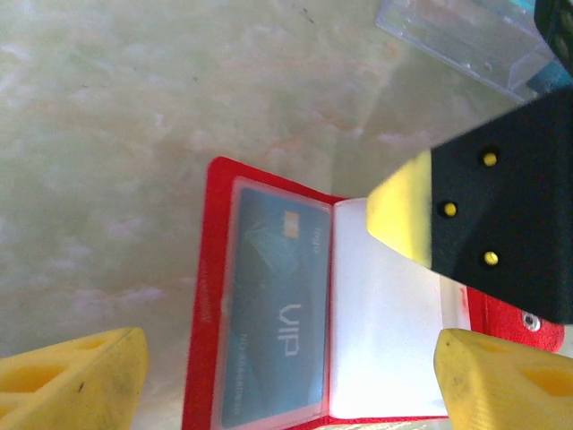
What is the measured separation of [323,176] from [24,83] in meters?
0.146

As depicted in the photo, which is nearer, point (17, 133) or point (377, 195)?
point (377, 195)

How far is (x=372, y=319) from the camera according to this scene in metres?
0.158

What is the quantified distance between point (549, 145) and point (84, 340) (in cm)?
12.2

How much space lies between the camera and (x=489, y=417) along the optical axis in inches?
2.79

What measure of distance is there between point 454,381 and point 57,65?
199 millimetres

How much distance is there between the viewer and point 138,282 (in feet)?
0.500

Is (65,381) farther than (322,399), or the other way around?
(322,399)

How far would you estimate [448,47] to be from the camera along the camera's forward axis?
0.742 feet

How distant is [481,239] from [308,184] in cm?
9.8

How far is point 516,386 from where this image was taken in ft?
0.206

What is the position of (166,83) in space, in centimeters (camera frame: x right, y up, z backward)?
(-6.0, 6.5, -17.4)

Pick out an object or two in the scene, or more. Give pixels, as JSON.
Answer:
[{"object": "card holder", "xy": [207, 296]}]

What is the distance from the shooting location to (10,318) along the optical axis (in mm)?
138

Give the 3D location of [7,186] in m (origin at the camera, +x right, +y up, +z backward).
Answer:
(-0.118, 0.012, -0.147)

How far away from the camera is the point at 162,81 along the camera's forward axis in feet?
0.569

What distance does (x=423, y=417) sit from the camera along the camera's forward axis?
164 mm
